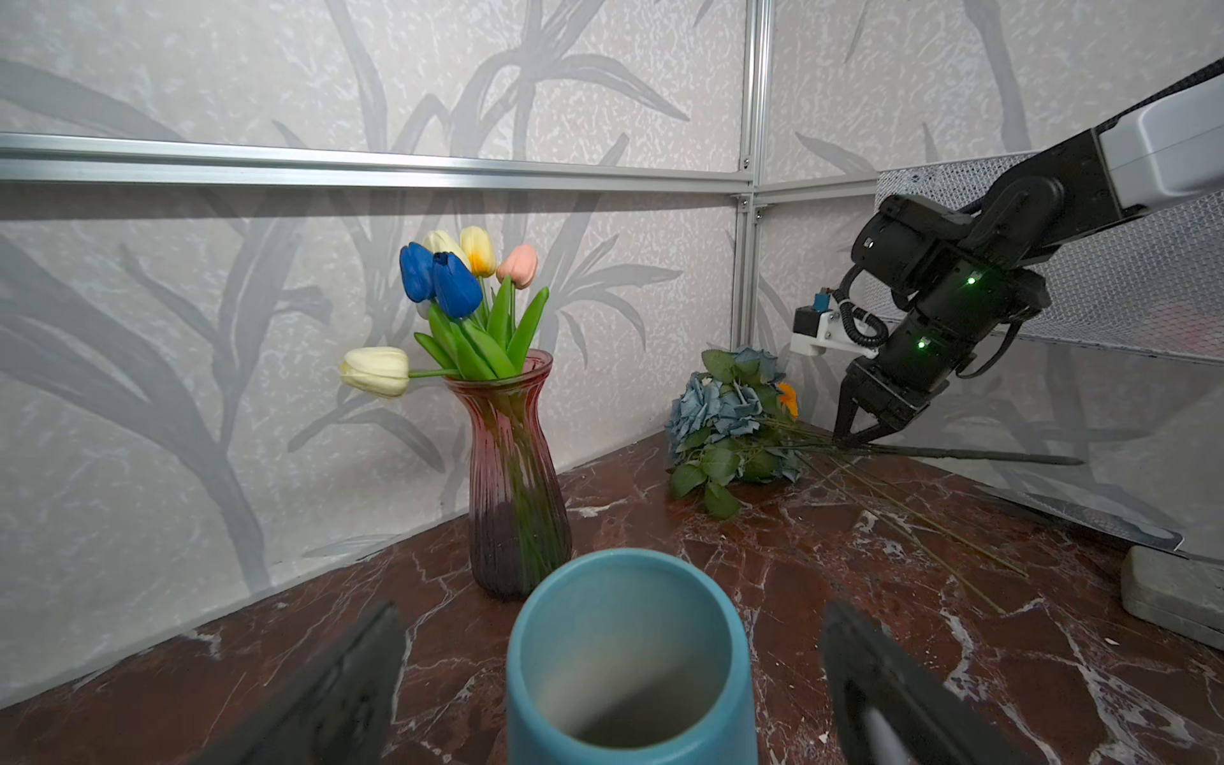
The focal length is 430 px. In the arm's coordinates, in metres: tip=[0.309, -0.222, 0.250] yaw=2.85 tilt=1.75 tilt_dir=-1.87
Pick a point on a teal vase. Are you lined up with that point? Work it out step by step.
Teal vase: pixel (628, 663)
Spot straight below the gripper: below the picture
Gap right in the picture ~ 0.004 m
Gap up in the picture ~ 0.051 m
Picture right, in the arm's axes = (cos(yaw), sin(yaw)) = (cos(2.85), sin(2.85)) = (-0.958, 0.287)
Picture up, in the arm's axes = (-sin(yaw), cos(yaw)) = (-0.287, -0.958)
Move = gap right * picture right + gap up * picture up = 0.004 * (-0.958, 0.287) + 0.051 * (-0.287, -0.958) = (-0.018, -0.048) m
Target = tip + move = (0.309, -0.222) + (-0.018, -0.048) = (0.291, -0.270) m
Length of the move = sqrt((-0.018)**2 + (-0.048)**2) = 0.051 m
Lined up (within 0.02 m)? 0.051 >= 0.02, so no
